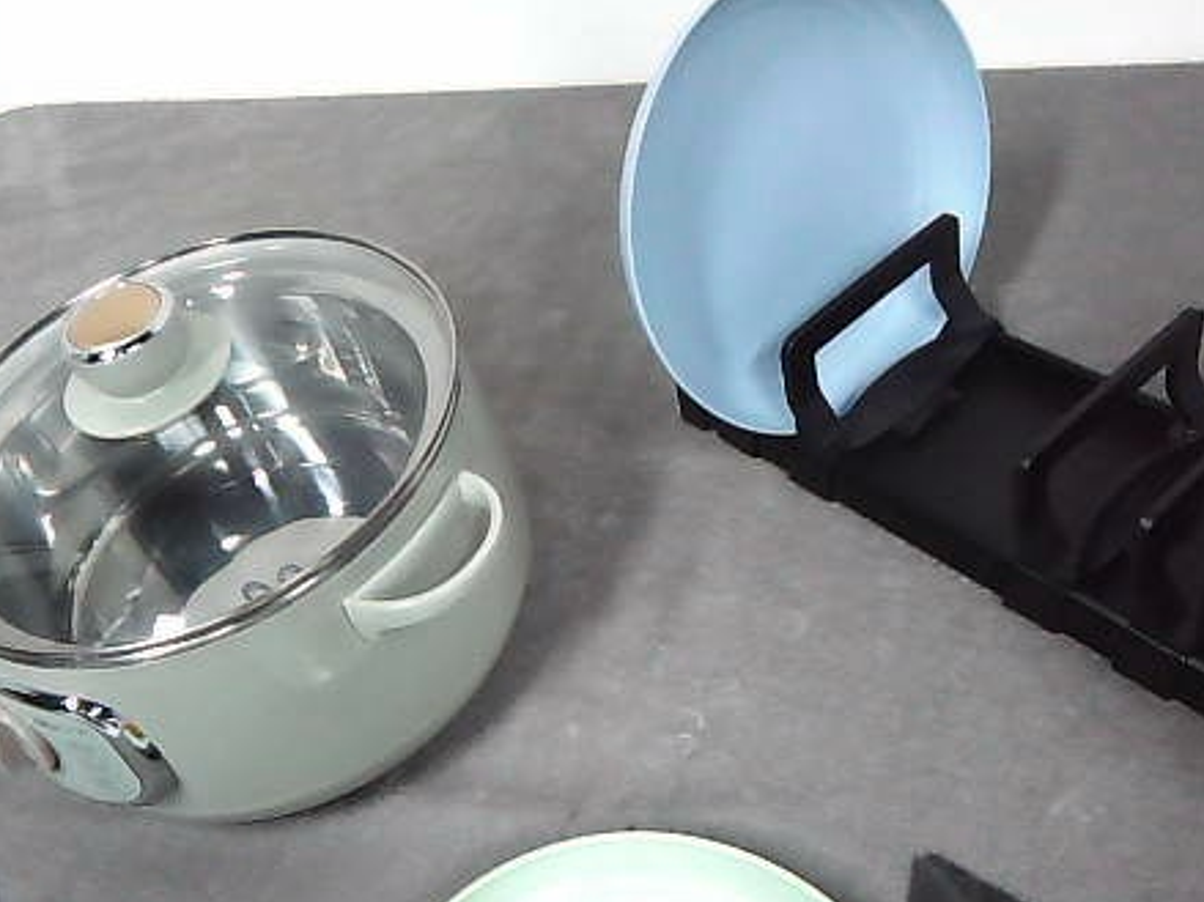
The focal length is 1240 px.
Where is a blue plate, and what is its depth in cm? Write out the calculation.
Location: (815, 113)
Endpoints: (642, 318), (956, 28)
Size in the image = √((956 − 642)² + (318 − 28)²) = 427 px
True size ≈ 18.8 cm
Distance from the camera = focal length × true size / size in the image = 1240 × 18.8 / 427 = 54.6 cm
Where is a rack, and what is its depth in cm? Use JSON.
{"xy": [1101, 544], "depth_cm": 49.2}
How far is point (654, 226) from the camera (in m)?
0.52
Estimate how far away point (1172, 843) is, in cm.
43.2
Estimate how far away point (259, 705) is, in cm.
45.7
